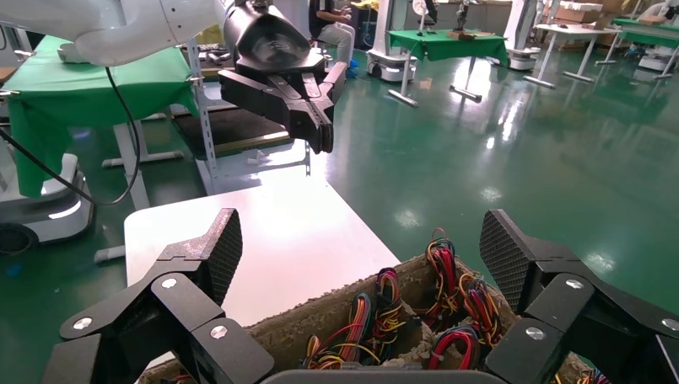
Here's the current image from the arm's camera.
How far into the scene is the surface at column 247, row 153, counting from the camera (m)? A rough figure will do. 1.80 metres.
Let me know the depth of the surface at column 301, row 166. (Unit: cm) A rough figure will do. 190 centimetres.
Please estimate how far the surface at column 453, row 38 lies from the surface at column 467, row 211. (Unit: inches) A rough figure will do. 77 inches.
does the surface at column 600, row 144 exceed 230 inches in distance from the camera No.
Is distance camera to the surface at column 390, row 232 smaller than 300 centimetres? Yes.
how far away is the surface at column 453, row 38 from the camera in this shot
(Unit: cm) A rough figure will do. 336 centimetres.
